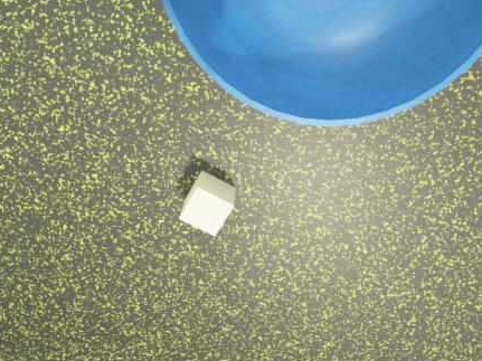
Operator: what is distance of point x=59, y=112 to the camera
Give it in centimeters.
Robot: 27.0 cm.
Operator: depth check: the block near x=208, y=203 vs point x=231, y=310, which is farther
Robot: Point x=231, y=310.
